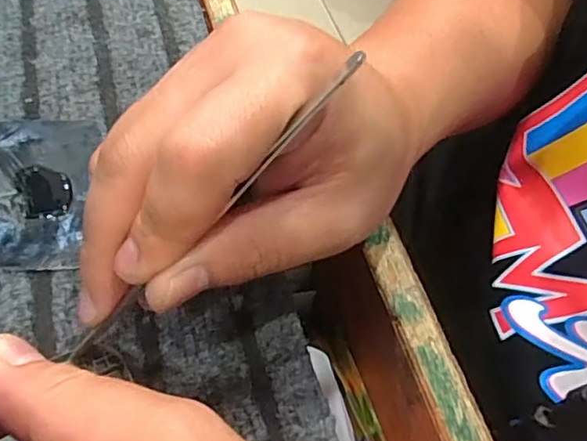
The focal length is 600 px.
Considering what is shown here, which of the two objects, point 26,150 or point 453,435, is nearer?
point 453,435

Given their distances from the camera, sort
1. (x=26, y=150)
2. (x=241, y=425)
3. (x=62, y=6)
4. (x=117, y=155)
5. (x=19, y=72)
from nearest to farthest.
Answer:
(x=117, y=155) → (x=241, y=425) → (x=26, y=150) → (x=19, y=72) → (x=62, y=6)

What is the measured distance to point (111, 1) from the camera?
32.1cm

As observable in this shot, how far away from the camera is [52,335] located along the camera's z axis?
215 millimetres

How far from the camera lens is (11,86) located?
279 mm

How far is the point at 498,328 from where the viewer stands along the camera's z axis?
30.0 cm

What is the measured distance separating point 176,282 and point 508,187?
21.7 centimetres

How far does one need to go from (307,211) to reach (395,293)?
2.78 inches

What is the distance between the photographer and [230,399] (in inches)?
8.25

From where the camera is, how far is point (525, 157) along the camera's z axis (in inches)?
12.37

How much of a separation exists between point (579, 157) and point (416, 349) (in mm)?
133

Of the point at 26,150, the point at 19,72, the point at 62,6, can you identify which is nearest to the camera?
the point at 26,150

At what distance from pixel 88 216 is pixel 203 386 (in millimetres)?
74

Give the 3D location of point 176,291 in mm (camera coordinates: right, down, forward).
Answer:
(-34, 21, 174)

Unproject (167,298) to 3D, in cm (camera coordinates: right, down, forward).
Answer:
(-3.7, 2.2, 17.4)

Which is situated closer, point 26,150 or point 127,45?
point 26,150

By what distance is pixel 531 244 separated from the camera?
304 mm

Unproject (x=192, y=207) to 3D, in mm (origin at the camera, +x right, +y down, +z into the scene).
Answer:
(-27, -4, 156)

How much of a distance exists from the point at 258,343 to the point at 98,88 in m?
0.149

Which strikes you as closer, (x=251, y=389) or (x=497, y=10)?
(x=251, y=389)

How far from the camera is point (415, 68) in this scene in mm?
254

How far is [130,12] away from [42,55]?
54 mm

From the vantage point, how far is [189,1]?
1.080 feet
